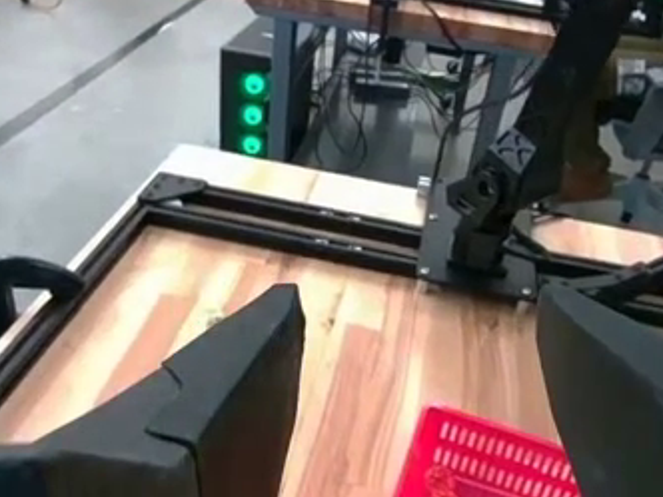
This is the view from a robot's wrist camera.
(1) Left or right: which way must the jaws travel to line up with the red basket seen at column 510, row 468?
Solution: right
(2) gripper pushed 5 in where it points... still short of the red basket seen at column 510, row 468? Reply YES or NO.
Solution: YES
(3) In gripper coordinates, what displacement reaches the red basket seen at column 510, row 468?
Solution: 3.7 in right / 11.5 in down / 11.4 in forward
